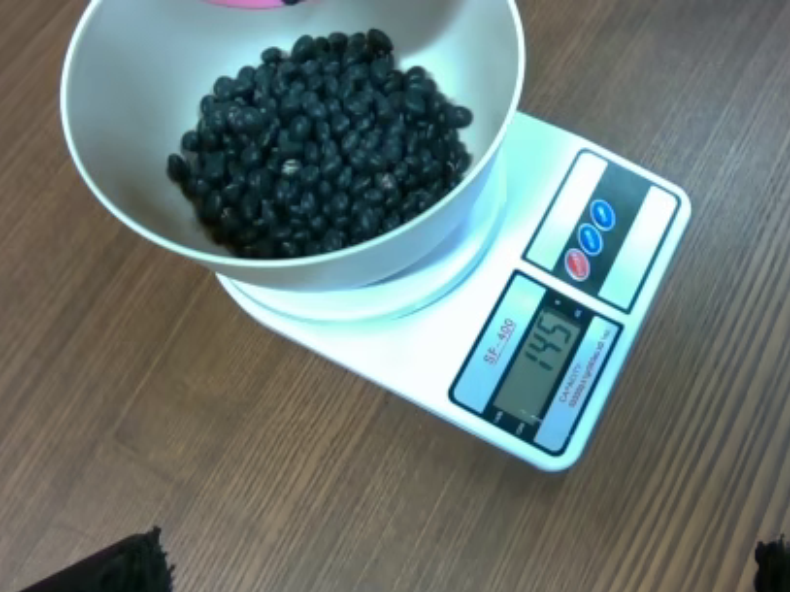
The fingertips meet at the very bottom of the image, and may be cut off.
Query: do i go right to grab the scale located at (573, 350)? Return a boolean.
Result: True
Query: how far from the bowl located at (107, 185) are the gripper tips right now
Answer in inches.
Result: 7.9 in
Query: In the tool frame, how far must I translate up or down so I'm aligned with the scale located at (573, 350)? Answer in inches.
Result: Down by 2.0 in
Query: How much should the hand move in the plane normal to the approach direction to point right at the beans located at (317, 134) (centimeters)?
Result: Left by 6.8 cm, up by 3.7 cm
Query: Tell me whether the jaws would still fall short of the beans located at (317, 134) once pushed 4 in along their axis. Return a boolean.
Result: True
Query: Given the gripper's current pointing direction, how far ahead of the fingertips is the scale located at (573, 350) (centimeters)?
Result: 18.2 cm
